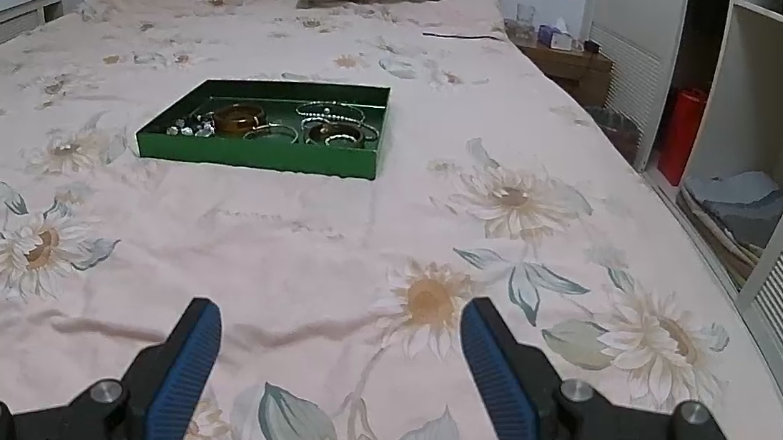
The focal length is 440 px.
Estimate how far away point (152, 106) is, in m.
0.646
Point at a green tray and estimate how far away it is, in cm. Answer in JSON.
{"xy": [262, 156], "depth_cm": 48.7}
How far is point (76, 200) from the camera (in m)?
0.420
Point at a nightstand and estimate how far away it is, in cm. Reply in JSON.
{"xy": [565, 61], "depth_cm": 154.0}
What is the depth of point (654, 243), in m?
0.375
